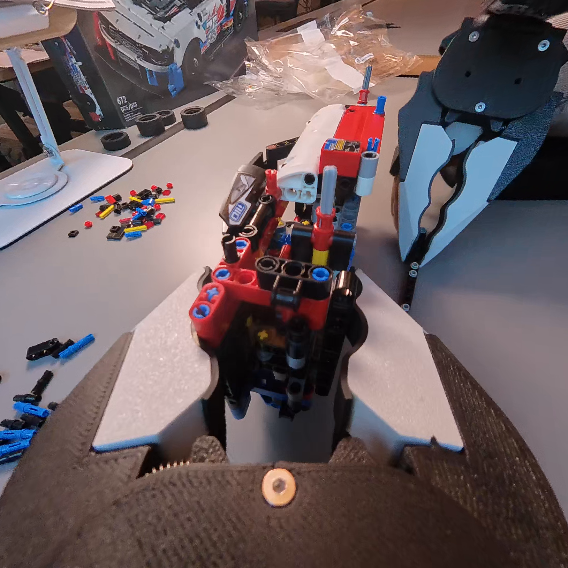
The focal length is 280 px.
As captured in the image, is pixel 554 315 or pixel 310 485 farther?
pixel 554 315

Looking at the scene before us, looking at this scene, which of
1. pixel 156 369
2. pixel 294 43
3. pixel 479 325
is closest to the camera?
pixel 156 369

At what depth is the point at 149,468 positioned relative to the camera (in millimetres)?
57

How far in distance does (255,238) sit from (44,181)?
1.394ft

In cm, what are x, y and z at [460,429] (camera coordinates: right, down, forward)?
(4.0, 3.3, 6.3)

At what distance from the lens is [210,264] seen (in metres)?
0.264

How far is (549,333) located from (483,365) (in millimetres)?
58

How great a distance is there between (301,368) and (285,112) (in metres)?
0.535

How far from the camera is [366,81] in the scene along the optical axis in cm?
19.8

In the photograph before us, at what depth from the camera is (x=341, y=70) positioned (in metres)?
0.538

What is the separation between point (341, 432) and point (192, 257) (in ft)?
0.662

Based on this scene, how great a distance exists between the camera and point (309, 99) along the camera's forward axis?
0.556 metres

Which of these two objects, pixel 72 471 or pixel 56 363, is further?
pixel 56 363

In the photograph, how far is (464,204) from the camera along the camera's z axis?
21.2 centimetres

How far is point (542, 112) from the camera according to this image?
0.191m

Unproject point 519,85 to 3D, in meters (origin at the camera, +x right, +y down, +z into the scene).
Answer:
(0.151, -0.127, 0.188)

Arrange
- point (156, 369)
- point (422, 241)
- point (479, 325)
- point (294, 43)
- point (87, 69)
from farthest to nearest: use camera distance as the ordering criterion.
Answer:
point (294, 43) > point (87, 69) > point (422, 241) > point (479, 325) > point (156, 369)

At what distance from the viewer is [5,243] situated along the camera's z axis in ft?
0.989

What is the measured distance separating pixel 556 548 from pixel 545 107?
248 mm

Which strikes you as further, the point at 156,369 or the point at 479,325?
the point at 479,325

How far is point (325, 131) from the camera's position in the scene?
0.470 feet

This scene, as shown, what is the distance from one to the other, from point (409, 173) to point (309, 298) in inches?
6.99

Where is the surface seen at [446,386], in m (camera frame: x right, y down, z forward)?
(0.042, 0.027, 0.073)
